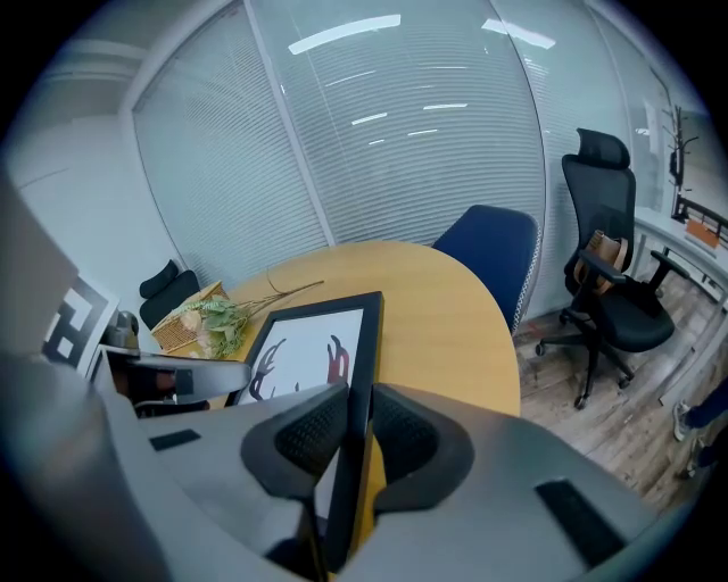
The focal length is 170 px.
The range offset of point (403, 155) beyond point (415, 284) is 230 mm.
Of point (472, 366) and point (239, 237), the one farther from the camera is point (239, 237).
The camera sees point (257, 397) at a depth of 127 mm.
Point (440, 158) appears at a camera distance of 517 mm.
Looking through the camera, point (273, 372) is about 141 mm away.
